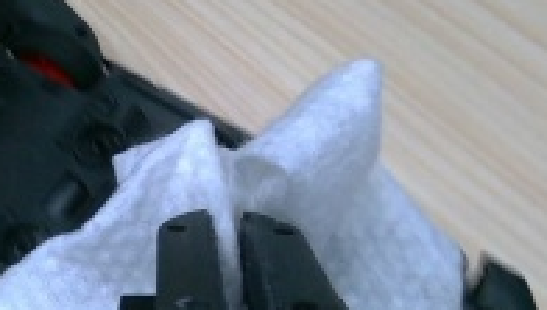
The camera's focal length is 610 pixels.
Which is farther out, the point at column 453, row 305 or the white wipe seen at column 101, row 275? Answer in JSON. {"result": "point at column 453, row 305"}
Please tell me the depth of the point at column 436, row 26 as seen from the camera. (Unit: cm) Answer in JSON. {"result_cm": 21.7}
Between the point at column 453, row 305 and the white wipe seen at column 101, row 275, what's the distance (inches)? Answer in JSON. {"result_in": 2.6}
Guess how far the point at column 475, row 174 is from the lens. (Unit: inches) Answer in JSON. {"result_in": 7.1}
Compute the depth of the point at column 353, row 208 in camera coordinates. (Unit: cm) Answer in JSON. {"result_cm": 11.1}
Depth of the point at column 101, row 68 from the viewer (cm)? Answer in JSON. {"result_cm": 14.4}
